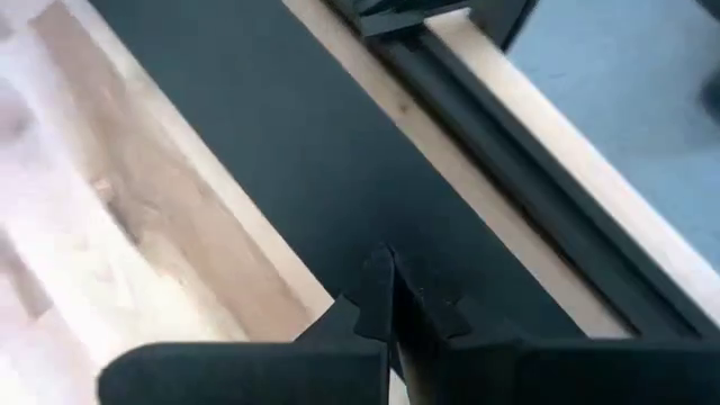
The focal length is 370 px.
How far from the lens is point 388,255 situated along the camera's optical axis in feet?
0.321

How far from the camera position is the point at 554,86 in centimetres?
88.9

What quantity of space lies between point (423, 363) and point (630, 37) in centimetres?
112.9

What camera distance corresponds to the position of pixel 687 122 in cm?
84.6

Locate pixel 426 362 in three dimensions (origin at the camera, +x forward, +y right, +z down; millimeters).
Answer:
(69, 13, 30)

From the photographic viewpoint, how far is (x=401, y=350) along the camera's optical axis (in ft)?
0.296

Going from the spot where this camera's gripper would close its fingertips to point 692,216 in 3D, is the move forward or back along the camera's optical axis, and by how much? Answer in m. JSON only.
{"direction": "forward", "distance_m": 0.712}

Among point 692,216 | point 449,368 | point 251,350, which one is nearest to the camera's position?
point 251,350

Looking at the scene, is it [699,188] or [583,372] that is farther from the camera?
[699,188]

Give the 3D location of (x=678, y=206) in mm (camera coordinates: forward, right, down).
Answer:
(829, 731, 6)

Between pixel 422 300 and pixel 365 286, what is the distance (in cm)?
1.3

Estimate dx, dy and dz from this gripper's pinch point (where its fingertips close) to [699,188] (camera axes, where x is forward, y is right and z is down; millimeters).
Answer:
(718, 765, -54)

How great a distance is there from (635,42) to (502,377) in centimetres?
114.3

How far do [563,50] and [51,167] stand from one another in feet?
3.419

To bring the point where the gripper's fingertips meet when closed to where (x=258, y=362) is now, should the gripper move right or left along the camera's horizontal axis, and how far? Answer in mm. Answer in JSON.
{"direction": "left", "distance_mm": 20}

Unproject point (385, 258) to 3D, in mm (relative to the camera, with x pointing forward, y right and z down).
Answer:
(96, 6, 14)

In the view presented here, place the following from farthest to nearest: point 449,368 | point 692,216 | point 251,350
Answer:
point 692,216
point 449,368
point 251,350

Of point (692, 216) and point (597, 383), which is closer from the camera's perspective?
point (597, 383)

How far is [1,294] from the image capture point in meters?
0.162

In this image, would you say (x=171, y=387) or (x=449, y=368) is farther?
(x=449, y=368)

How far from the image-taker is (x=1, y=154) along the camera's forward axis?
0.169m

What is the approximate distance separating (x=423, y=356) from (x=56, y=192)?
0.602 feet

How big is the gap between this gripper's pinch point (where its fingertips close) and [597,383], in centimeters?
7.5

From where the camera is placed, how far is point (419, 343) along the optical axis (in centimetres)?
7.4

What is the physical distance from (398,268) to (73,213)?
6.31 inches

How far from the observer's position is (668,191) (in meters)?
0.835

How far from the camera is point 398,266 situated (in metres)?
0.090
